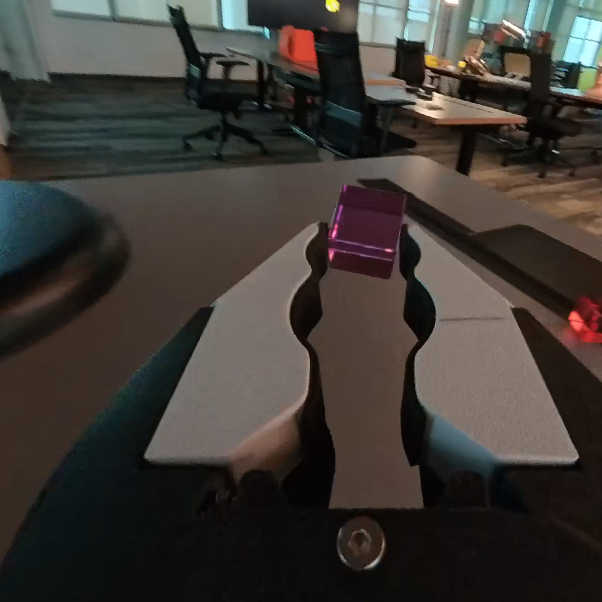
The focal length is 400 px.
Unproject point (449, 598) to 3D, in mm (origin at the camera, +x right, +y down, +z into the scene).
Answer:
(18, 33, 47)

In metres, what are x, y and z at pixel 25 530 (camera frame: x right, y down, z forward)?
(-0.036, 0.030, 0.066)

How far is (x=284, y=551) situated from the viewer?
0.176ft

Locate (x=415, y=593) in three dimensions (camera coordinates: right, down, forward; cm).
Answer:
(1.4, 3.3, 4.8)

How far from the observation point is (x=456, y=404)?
0.07m

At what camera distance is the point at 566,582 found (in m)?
0.04

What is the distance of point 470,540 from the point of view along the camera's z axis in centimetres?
5.0

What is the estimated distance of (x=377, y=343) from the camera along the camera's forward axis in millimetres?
258

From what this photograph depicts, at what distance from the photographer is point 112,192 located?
450mm

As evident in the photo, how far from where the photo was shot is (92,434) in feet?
0.25

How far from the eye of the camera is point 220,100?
310.7cm

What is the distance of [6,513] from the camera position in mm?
185
